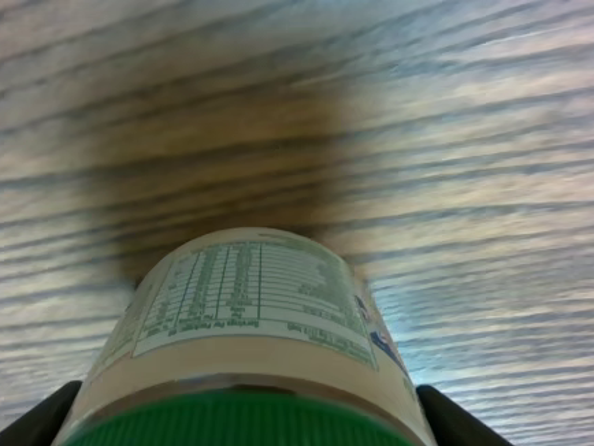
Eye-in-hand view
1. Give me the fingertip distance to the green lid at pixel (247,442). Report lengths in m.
0.042 m
